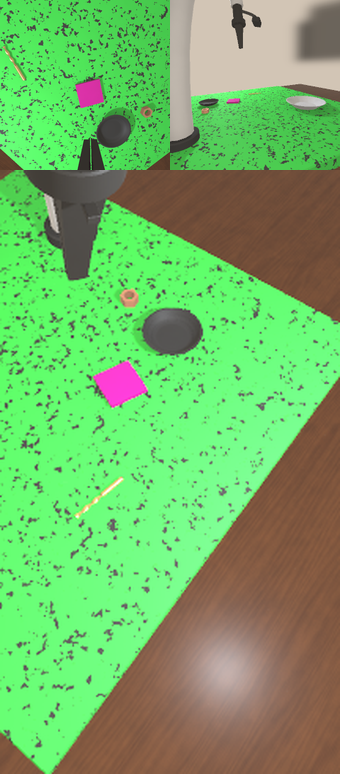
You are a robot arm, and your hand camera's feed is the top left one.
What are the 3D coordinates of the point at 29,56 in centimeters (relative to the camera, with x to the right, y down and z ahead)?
(-12.0, -6.1, 35.8)

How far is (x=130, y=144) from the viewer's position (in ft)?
1.513

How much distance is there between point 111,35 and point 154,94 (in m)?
0.195

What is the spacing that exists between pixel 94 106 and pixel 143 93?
135mm

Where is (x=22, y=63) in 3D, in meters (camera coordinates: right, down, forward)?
(-0.135, -0.047, 0.358)

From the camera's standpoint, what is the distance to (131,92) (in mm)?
424

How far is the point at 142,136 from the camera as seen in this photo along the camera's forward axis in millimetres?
463

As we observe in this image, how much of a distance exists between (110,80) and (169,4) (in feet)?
0.739

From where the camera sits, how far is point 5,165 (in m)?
1.426

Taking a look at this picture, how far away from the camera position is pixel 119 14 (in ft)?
1.223

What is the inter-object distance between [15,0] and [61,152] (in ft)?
1.188

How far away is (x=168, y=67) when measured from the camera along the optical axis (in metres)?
0.427

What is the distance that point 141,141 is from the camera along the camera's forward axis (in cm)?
46.6

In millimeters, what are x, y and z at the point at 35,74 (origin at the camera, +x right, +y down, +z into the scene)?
(-109, -23, 369)

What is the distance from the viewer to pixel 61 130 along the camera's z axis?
0.413 m

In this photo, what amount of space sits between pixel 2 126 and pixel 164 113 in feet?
1.367

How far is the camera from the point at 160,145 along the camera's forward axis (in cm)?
48.2
